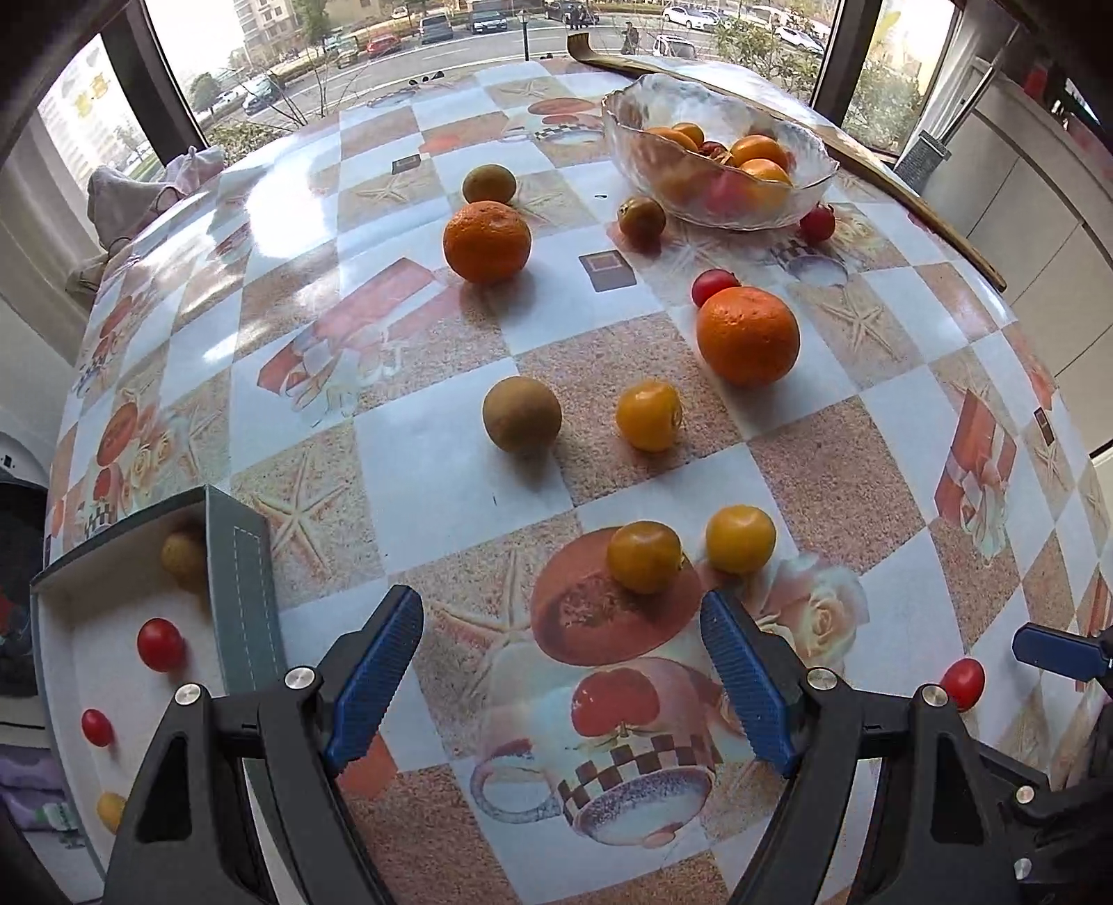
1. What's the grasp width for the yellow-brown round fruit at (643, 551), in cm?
~2.1 centimetres
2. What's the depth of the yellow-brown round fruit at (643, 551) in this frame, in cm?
~11.4 centimetres
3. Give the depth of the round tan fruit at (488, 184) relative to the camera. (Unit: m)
~0.175 metres
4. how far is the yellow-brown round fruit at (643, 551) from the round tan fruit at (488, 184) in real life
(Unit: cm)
~18.5 centimetres
